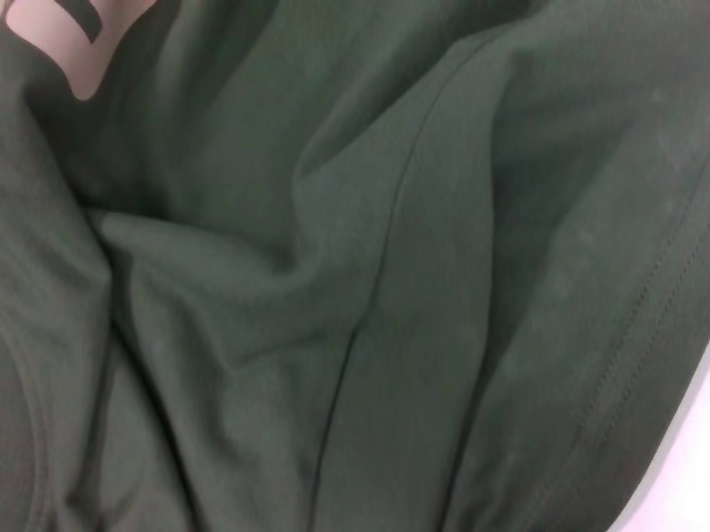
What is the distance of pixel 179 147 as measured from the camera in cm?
19.4

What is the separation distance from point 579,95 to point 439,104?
0.153ft

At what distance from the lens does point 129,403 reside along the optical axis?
0.634ft

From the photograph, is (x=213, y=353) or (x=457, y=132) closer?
(x=457, y=132)

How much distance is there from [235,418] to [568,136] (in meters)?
0.119

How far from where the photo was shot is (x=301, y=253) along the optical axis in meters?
0.168

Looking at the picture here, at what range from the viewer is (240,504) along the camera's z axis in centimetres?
18.7

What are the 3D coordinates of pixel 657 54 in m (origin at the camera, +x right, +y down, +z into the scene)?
(0.076, -0.055, 0.174)

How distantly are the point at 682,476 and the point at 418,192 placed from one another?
4.10 inches

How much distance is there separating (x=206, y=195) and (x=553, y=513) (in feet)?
0.422

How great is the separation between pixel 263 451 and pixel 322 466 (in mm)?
17

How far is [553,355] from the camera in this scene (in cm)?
18.2

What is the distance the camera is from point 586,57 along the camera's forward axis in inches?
6.59

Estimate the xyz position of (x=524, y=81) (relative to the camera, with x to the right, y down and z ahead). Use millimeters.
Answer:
(39, -45, 163)

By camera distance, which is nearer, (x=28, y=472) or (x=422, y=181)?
(x=422, y=181)

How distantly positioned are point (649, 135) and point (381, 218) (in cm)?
7.9

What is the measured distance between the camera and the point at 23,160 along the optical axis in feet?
0.575

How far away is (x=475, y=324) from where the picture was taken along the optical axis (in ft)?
0.572

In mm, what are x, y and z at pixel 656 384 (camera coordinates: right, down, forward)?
(78, 31, 179)

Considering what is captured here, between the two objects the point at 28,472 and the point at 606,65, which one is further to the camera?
the point at 28,472

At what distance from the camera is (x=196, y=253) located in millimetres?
176
